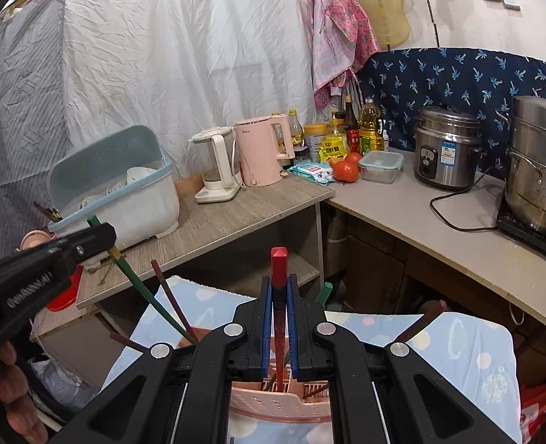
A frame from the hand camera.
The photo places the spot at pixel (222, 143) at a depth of 675 millimetres.
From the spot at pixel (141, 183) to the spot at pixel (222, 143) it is 273 millimetres.
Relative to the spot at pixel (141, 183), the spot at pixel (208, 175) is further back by 301 millimetres.
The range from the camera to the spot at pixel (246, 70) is 819 millimetres.
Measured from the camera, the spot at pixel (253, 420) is 248 millimetres away.
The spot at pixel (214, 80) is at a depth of 772 millimetres.
